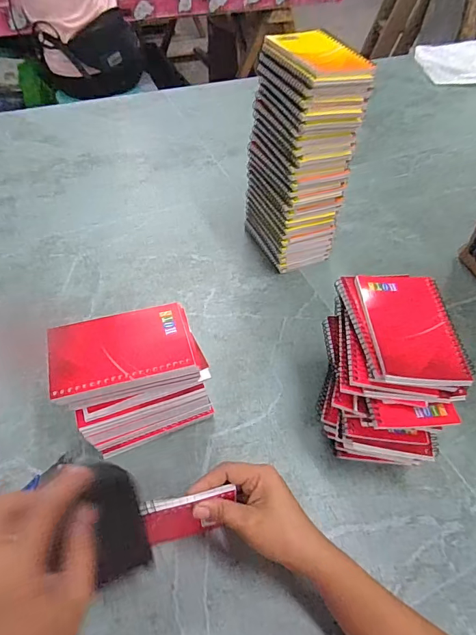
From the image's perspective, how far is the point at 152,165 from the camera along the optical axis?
0.850 meters

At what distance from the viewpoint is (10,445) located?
0.468 meters

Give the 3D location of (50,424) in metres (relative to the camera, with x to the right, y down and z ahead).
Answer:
(-0.220, 0.126, 0.487)

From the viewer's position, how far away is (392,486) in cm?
45.6

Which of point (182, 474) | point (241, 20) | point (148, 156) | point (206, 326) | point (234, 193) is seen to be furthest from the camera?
point (241, 20)

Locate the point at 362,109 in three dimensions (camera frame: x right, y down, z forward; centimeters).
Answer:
(15.0, -25.1, 49.8)

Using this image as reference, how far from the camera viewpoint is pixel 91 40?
4.830 feet

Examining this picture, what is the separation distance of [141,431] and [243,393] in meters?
0.135

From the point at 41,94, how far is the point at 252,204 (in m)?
1.779

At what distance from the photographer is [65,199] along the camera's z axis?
772 millimetres

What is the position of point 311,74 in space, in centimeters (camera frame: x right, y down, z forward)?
(8.0, -26.4, 45.0)

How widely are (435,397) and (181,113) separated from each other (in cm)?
91.6

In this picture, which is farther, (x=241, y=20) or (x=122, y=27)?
(x=241, y=20)

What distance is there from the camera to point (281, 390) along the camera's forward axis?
1.725 ft

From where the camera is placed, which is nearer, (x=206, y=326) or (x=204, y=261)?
(x=206, y=326)

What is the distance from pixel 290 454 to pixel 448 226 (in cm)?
53.2

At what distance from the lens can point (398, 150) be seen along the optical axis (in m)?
0.936

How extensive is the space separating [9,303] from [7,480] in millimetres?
252

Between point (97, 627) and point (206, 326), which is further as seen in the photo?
point (206, 326)

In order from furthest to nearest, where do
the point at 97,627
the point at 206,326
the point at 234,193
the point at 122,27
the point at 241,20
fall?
the point at 241,20 → the point at 122,27 → the point at 234,193 → the point at 206,326 → the point at 97,627

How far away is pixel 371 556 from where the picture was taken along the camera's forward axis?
1.354 feet

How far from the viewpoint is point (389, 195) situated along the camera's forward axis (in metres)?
0.806

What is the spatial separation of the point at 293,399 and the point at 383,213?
1.439 ft
